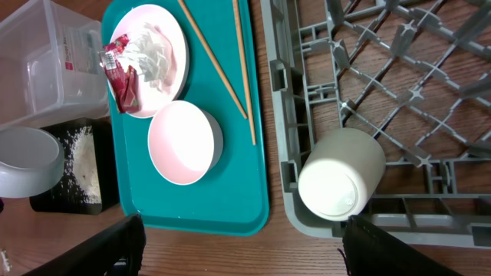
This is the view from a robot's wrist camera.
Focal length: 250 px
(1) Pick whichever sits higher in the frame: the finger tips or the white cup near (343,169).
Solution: the white cup near (343,169)
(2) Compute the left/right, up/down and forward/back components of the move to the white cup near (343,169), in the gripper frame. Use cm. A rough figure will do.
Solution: right: 8; down: 3; forward: 10
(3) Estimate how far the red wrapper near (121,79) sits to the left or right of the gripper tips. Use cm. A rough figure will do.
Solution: left: 21
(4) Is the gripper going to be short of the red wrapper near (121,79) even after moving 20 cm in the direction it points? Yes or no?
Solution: yes
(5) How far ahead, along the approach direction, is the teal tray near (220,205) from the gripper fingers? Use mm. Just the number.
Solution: 234
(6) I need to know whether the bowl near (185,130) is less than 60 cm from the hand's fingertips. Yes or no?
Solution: yes
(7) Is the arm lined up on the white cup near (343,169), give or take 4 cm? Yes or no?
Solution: no
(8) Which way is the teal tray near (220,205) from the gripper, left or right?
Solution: left
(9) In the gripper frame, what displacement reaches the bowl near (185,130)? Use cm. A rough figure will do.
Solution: left: 9; down: 8; forward: 29
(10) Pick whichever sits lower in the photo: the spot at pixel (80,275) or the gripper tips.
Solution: the spot at pixel (80,275)
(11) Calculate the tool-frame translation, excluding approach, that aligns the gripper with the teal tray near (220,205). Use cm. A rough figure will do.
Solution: left: 4; down: 19
